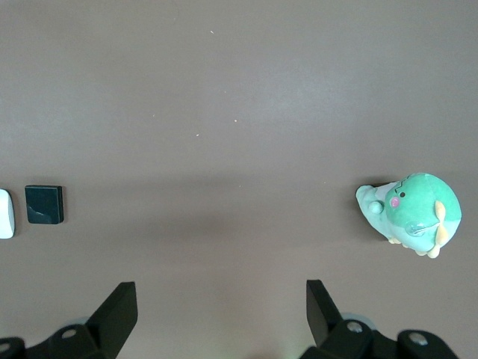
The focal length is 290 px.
How far forward of the tool tip is the green toy, along the tool axis? Answer: Around 10.5 inches
In the left-right direction, how far is the green toy from the fingers? Answer: Right 10.9 inches
